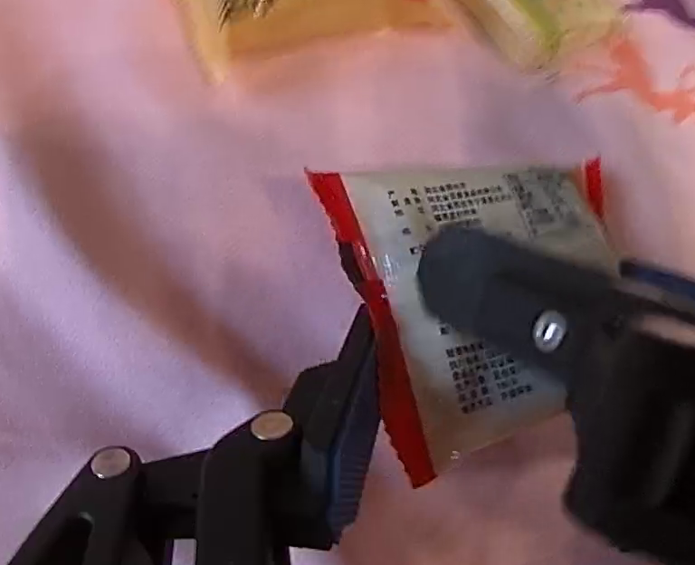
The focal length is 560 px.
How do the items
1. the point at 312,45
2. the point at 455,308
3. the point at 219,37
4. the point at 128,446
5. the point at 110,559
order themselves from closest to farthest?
the point at 110,559 < the point at 455,308 < the point at 128,446 < the point at 219,37 < the point at 312,45

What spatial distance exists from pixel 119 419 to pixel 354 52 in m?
0.12

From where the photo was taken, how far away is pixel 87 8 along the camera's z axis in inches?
5.86

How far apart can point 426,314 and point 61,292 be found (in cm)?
8.6

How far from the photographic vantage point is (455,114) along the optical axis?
15.8 centimetres

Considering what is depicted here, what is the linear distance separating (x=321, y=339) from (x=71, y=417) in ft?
0.21

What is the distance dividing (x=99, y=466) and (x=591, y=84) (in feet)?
0.61

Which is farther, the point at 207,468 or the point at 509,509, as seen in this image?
the point at 509,509

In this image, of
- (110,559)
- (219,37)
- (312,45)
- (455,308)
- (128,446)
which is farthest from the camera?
(312,45)

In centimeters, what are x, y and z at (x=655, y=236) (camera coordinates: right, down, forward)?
(9.6, -1.2, 15.5)

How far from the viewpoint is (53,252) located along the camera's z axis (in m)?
0.12

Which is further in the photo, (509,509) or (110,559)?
(509,509)

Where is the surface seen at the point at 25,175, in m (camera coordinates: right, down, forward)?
(-0.087, -0.023, 0.128)

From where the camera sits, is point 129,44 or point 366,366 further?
point 129,44

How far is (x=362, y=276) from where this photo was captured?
0.11 m

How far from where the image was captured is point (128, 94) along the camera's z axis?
142 millimetres

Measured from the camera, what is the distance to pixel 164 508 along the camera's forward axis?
82mm

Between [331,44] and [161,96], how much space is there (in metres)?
0.06

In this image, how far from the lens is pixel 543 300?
6.9cm

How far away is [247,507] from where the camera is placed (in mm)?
73

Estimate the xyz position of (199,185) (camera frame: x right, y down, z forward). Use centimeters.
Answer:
(-3.9, -2.3, 13.8)

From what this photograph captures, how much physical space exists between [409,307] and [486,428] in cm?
2.9

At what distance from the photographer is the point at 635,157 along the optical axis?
164 mm
